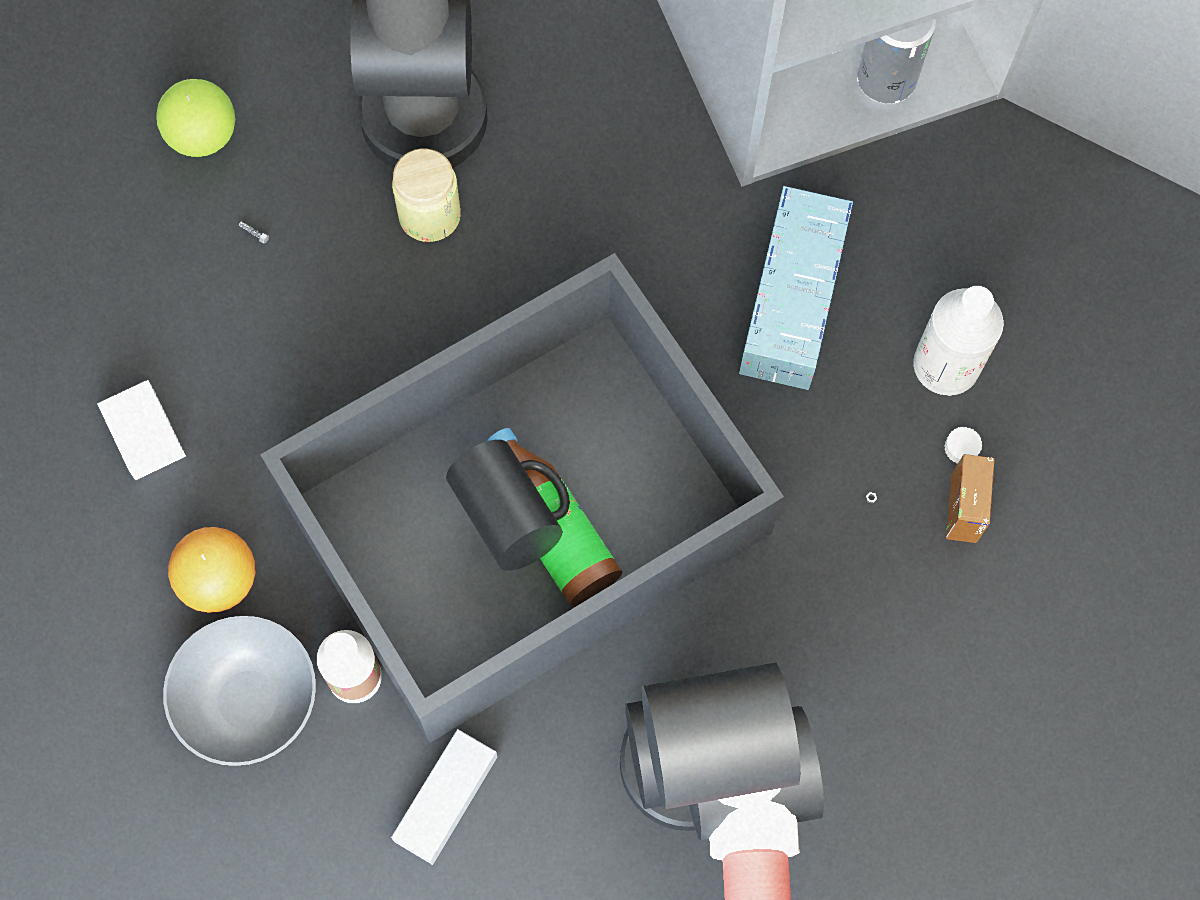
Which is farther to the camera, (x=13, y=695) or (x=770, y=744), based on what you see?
(x=13, y=695)

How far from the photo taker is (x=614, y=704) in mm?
1837

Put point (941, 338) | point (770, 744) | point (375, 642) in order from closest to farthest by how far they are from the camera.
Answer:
point (770, 744), point (375, 642), point (941, 338)

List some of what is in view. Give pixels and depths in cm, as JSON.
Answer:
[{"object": "bottle", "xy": [349, 666], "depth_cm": 174.4}, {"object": "box", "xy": [796, 288], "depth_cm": 191.8}]

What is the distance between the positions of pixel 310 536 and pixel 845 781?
564 millimetres

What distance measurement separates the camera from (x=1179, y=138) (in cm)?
195.9

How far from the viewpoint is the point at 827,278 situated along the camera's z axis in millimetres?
1923

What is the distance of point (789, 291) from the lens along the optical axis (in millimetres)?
1917

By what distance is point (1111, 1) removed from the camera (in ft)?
6.002

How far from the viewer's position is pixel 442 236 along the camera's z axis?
1990mm

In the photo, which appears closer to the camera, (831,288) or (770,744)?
(770,744)

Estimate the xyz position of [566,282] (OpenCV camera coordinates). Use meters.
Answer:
(-0.033, -0.165, 1.855)

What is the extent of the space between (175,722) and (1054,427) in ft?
3.045

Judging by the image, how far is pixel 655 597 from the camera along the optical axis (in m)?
1.841

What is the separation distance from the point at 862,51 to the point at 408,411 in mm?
654

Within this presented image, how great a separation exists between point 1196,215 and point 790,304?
0.472 metres

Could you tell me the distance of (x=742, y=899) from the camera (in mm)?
1562

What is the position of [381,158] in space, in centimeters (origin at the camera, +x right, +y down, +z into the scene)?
(-23.5, -31.3, 202.1)
